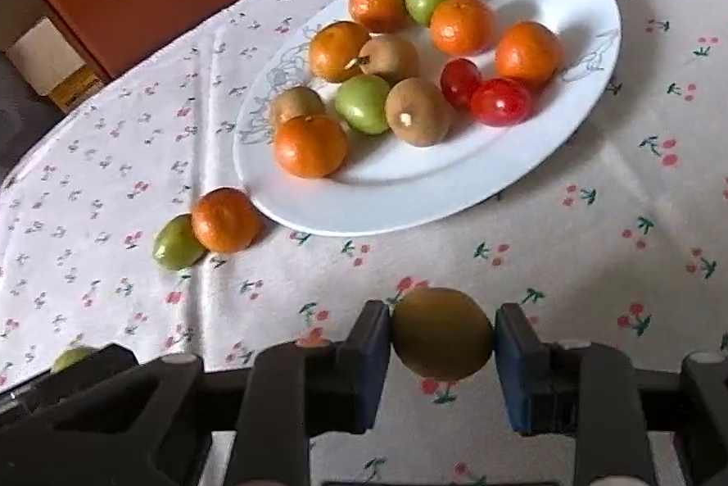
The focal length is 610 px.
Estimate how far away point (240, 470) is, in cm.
6.1
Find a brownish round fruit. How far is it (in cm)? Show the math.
Pixel: (442, 331)
Endpoints: (434, 380), (448, 289)
Apparent size = sqrt((448 - 434)**2 + (380 - 289)**2) = 92 px
Real size ~ 2.2 cm
Depth = focal length * real size / apparent size = 610 * 2.2 / 92 = 14.6 cm
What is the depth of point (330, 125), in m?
0.274
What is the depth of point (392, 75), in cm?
29.1
